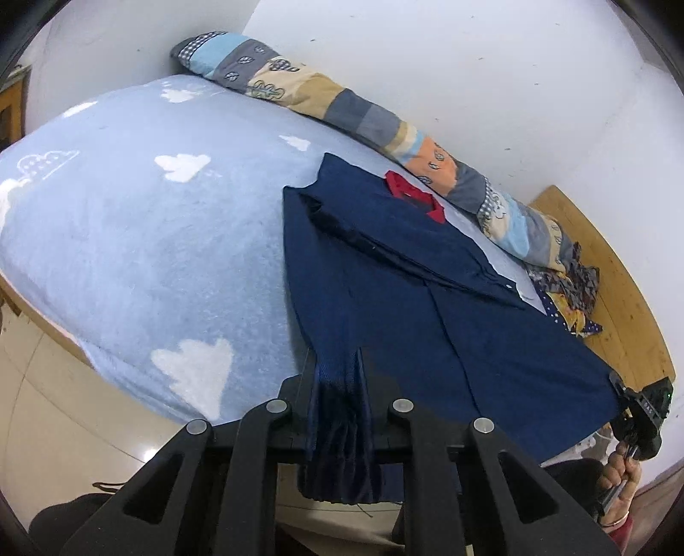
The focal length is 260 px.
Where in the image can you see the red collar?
(412, 195)

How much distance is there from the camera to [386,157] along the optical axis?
80.7cm

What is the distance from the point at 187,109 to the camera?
42.8cm

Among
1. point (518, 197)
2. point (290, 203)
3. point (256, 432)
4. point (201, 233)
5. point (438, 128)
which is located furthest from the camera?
point (518, 197)

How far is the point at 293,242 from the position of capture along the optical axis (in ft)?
0.976

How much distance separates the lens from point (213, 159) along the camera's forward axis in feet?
1.163

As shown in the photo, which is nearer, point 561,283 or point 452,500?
point 452,500

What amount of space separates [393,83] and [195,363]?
1.387m

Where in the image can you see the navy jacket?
[428, 299]

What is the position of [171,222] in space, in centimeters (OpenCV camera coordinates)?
(-19.1, -7.3, 24.9)

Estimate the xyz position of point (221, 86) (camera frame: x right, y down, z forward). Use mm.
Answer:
(-395, -669, 619)

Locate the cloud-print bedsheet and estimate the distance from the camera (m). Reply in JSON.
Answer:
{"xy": [128, 239], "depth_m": 0.206}

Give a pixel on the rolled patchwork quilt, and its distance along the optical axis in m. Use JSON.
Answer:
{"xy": [342, 106], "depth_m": 0.685}

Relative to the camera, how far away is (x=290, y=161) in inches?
18.23

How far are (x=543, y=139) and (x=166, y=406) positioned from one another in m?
1.859

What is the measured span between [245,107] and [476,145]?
1.216 meters

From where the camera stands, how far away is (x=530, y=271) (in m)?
0.920

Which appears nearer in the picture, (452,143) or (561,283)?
(561,283)

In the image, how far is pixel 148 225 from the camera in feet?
0.751

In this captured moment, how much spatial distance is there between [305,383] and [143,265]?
0.221m

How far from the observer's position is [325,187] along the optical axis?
428mm
